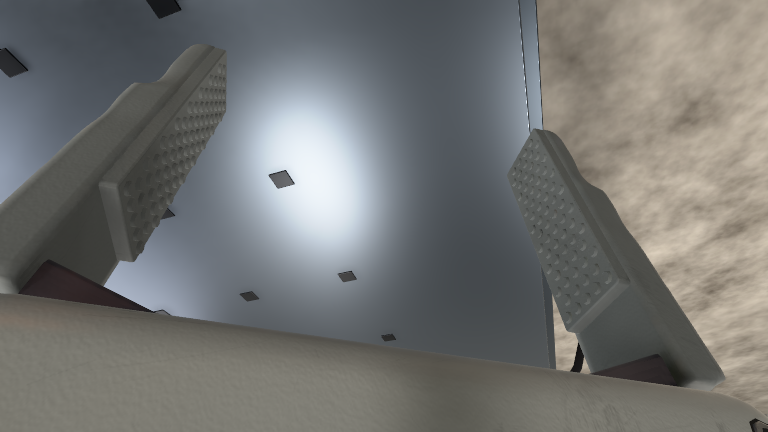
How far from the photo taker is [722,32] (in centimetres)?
118.5

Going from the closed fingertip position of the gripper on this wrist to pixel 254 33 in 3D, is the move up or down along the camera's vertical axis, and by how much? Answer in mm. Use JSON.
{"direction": "up", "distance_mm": 120}

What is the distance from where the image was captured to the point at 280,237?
1.740 feet

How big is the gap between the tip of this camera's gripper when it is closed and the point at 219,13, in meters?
0.264

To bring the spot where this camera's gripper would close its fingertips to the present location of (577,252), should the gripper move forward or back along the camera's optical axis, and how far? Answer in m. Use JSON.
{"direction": "back", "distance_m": 0.034}

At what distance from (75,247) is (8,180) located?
535 mm

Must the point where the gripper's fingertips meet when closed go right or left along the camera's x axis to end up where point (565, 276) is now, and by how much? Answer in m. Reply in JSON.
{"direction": "right", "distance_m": 0.050}

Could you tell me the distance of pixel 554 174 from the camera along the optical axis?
126 millimetres

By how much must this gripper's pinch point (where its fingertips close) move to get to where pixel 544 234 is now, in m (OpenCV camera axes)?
(0.050, 0.039, -0.017)

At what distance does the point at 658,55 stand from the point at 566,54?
11.04 inches

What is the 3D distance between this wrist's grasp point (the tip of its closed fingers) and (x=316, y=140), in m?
0.290

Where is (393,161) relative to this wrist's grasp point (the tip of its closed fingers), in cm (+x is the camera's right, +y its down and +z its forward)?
(1.1, -2.6, 29.9)

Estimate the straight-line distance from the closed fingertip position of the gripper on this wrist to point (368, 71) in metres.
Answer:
0.245

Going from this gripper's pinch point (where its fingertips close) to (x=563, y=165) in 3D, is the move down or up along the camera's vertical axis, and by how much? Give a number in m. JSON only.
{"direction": "down", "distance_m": 0.018}

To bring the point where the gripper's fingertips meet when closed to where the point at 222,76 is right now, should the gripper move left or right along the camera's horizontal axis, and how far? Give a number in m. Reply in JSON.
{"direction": "left", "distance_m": 0.050}

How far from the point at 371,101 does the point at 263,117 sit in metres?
0.108

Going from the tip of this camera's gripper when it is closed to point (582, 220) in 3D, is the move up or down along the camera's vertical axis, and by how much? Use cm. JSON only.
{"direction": "down", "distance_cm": 3.5}

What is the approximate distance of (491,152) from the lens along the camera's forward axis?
0.434 meters

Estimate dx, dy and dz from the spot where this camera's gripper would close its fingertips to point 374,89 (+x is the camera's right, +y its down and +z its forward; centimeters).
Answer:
(-0.8, -8.4, 23.7)

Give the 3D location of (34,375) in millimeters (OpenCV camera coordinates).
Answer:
(-32, 15, 38)
